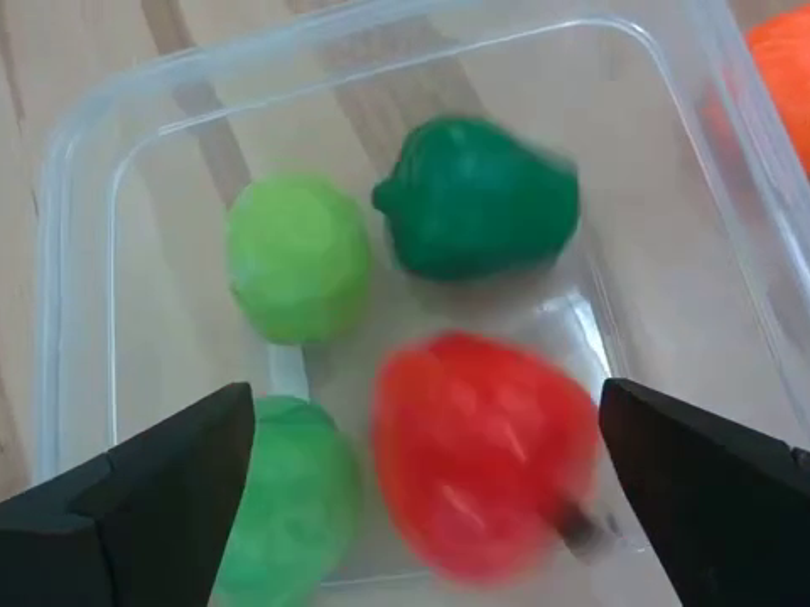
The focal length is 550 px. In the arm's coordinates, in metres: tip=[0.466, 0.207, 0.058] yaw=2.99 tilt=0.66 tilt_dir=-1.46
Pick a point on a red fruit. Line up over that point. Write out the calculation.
Red fruit: pixel (476, 447)
Where the gripper would land: (439, 410)
Gap right in the picture ~ 0.008 m
Gap up in the picture ~ -0.009 m
Picture right, in the arm's axes = (cos(yaw), sin(yaw)) = (cos(2.99), sin(2.99)) = (-0.989, 0.151)
Picture up, in the arm's axes = (-sin(yaw), cos(yaw)) = (-0.151, -0.989)
Move = gap right * picture right + gap up * picture up = 0.008 * (-0.989, 0.151) + (-0.009) * (-0.151, -0.989) = (-0.007, 0.010) m
Goal = tip + move = (0.466, 0.207) + (-0.007, 0.010) = (0.459, 0.217) m
Distance to move = sqrt((-0.007)**2 + 0.010**2) = 0.012 m
Lined up already (within 0.02 m)? 0.012 < 0.02, so yes
